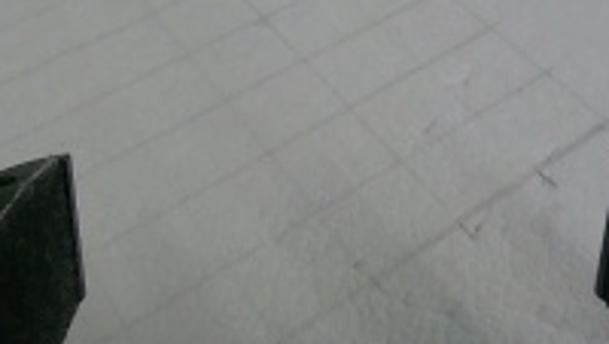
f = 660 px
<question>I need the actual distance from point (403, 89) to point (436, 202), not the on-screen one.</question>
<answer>3.3 cm</answer>
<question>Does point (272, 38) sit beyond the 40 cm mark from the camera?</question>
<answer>no</answer>
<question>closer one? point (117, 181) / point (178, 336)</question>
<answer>point (178, 336)</answer>
